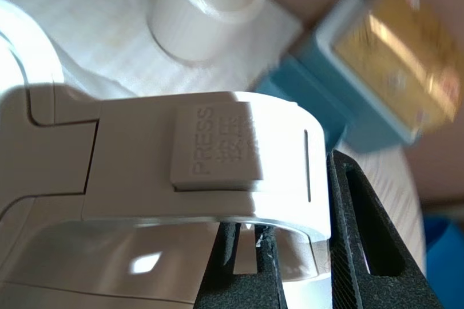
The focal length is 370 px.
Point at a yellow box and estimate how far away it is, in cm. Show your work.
Pixel: (398, 48)
Edges: (367, 12), (459, 106)
Apparent span = sqrt((459 - 367)^2 + (106 - 12)^2) = 132 px
Real span: about 13.6 cm
Distance = focal length * real span / apparent span = 370 * 13.6 / 132 = 38.1 cm
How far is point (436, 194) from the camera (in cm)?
83.1
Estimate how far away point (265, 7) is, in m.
0.491
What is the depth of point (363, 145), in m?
0.470
